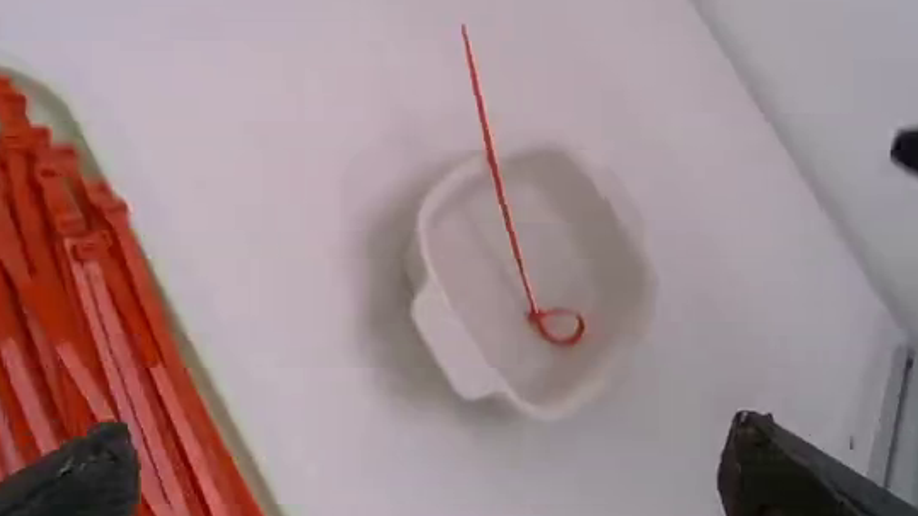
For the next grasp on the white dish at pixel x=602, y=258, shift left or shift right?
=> right
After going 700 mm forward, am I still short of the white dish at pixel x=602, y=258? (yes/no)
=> no
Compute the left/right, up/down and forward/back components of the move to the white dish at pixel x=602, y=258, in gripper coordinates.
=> right 121 mm / down 163 mm / forward 335 mm
